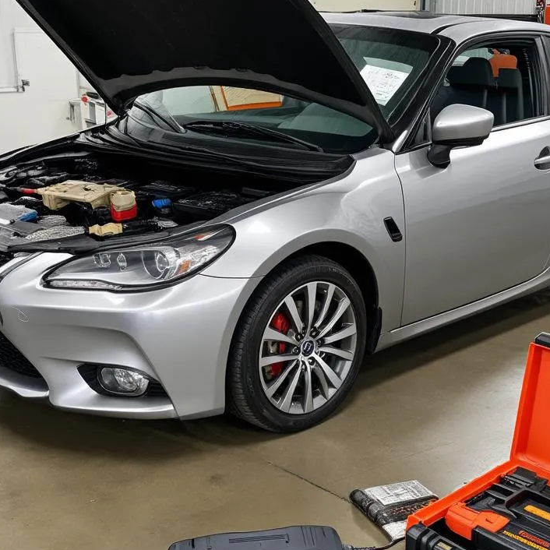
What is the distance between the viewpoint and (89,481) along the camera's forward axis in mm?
2848

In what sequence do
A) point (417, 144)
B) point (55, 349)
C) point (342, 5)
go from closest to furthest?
point (55, 349) → point (417, 144) → point (342, 5)

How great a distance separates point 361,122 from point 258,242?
778mm

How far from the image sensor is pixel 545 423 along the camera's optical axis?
2547mm

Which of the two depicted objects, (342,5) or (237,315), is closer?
(237,315)

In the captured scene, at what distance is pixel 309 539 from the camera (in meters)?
2.32

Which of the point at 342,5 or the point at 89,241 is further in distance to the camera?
the point at 342,5

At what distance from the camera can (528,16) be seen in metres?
4.45

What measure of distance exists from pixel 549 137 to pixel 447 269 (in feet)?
2.79

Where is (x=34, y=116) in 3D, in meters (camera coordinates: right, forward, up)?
(-2.29, 8.31, 1.51)

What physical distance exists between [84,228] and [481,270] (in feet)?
5.36

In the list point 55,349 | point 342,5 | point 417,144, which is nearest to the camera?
point 55,349

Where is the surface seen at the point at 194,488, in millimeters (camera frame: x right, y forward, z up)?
(-265, 2795, -703)

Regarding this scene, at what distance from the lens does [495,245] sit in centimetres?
357

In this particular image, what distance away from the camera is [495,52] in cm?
379

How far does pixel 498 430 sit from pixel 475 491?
0.80 m

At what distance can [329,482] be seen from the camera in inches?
111

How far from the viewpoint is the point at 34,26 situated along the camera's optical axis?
26.7 ft

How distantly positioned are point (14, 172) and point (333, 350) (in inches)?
64.4

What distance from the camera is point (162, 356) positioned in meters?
2.65

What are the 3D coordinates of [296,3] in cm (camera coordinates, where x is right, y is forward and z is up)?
(7, 272, 85)

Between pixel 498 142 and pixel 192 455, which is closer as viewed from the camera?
pixel 192 455

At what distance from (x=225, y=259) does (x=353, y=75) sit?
0.78 m
